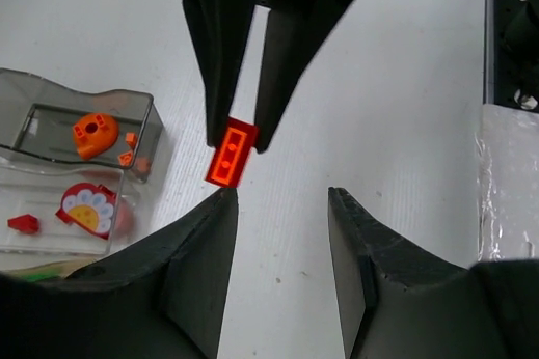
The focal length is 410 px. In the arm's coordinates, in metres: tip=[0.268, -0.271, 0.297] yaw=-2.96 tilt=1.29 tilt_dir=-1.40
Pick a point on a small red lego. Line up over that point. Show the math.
Small red lego: at (26, 224)
Going straight down, the gripper lands at: (276, 276)
Offset right in the image: about -0.245 m
Offset up in the image: about 0.045 m
Image right, in the arm's axes = (cos(yaw), sin(yaw)) = (cos(-2.96), sin(-2.96)) = (-0.984, -0.181)
Image up, in the arm's axes = (-sin(yaw), cos(yaw)) = (0.181, -0.984)
Move = offset right * image right + offset up * image up = -0.245 * (-0.984, -0.181) + 0.045 * (0.181, -0.984) = (0.249, 0.000) m
Target = tip + move = (0.268, -0.271) + (0.249, 0.000) = (0.517, -0.271) m
Distance to move = sqrt(0.249^2 + 0.000^2) = 0.249 m
Lined up before the move (within 0.02 m)? 0.249 >= 0.02, so no
